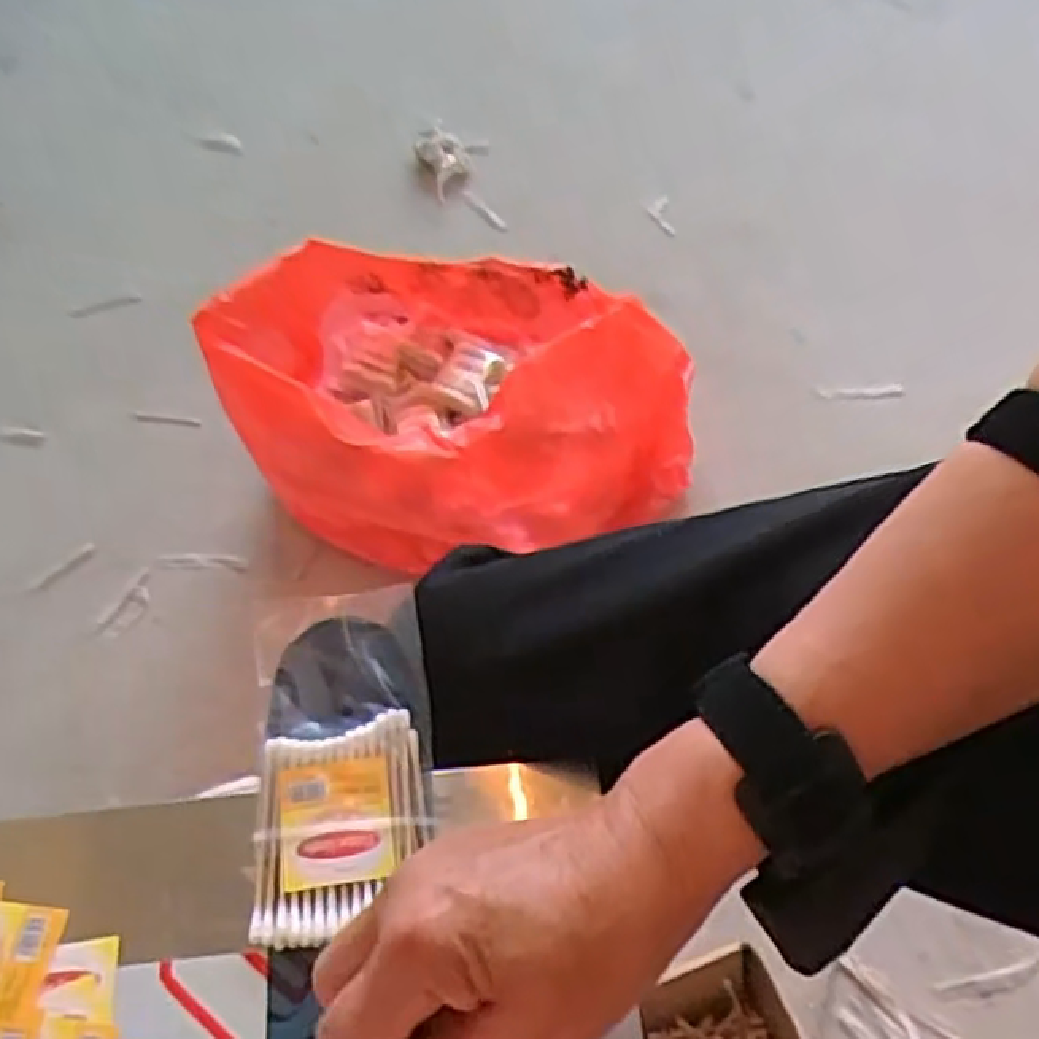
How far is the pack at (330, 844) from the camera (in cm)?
37.3
